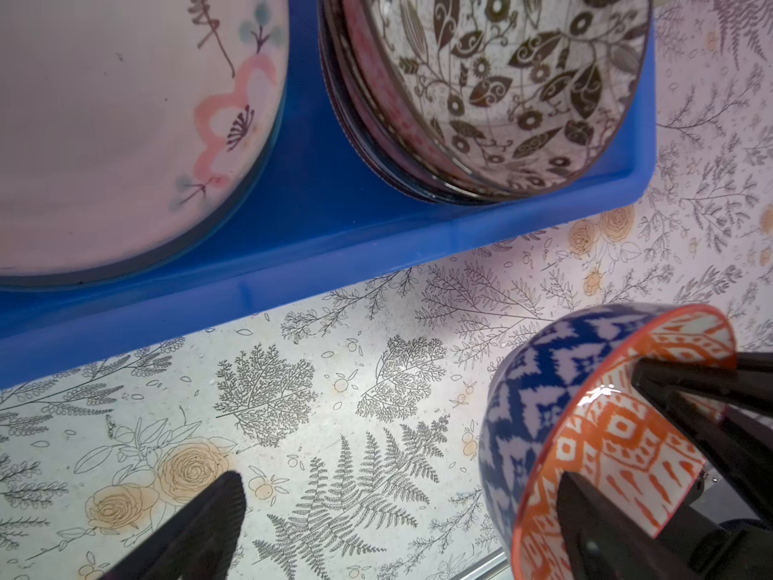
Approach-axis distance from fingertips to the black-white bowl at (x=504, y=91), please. approximately 11.1 cm
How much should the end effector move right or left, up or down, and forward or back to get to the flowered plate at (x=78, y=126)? 12.8 cm left, 8.9 cm up, 8.6 cm forward
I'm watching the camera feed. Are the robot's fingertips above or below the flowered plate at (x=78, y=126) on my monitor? below
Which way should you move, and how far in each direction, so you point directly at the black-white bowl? 4.9 cm right, 10.3 cm up
